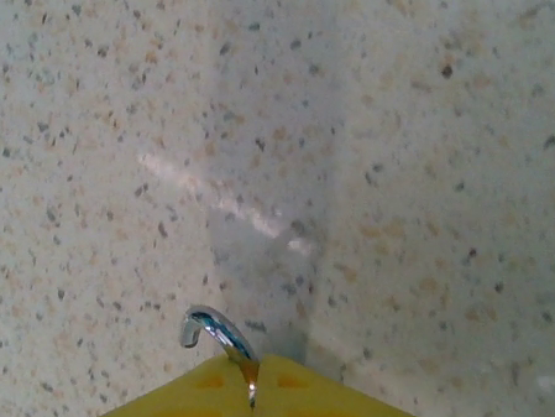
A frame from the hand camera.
Order the spot at [192, 306] and the spot at [297, 373] by distance to the camera: which is closest?
The spot at [297, 373].
Depth-wise, the spot at [9, 240] or the spot at [229, 126]: which comes first?
The spot at [229, 126].
At what distance from the camera does the spot at [435, 165] appear in centimetres?
9.6 centimetres.
